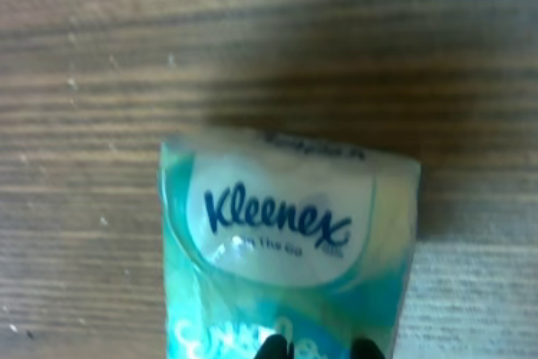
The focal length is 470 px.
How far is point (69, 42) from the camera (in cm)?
11.3
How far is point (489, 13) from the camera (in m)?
0.096
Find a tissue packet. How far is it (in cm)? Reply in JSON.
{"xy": [289, 207], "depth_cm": 8.8}
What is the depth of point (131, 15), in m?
0.109
